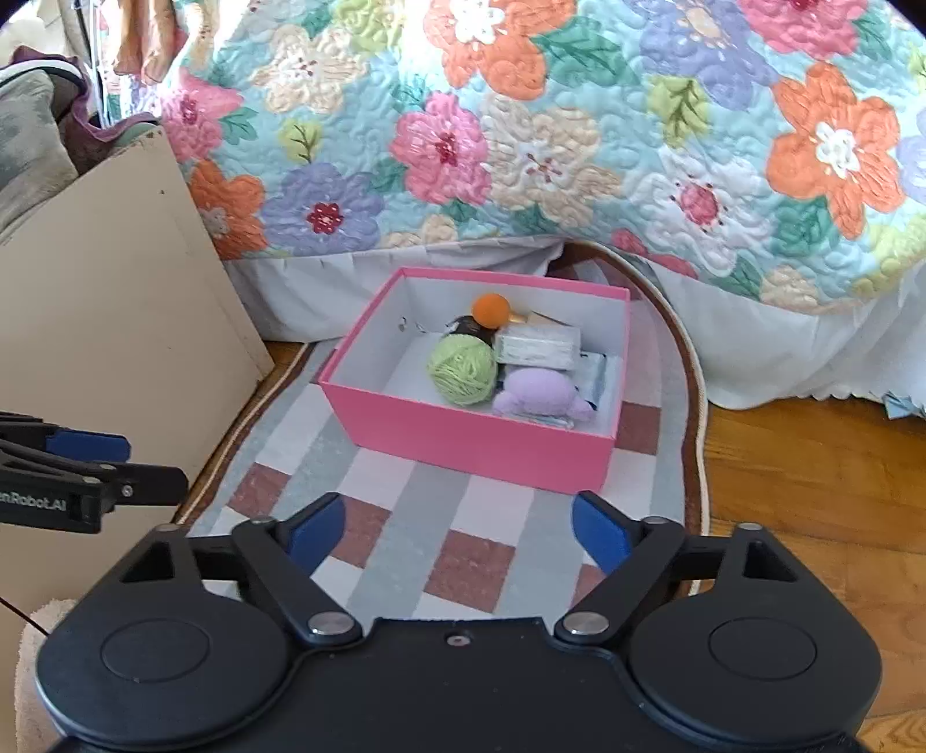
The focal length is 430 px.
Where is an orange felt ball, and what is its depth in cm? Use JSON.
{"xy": [491, 310], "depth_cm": 46.2}
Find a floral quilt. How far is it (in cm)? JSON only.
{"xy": [579, 128], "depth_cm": 32.0}
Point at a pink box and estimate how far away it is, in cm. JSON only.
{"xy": [463, 441], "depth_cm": 39.3}
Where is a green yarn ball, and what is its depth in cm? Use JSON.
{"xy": [463, 369], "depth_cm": 44.1}
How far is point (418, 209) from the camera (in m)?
0.519
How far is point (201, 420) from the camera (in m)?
0.479
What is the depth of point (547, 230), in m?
0.472
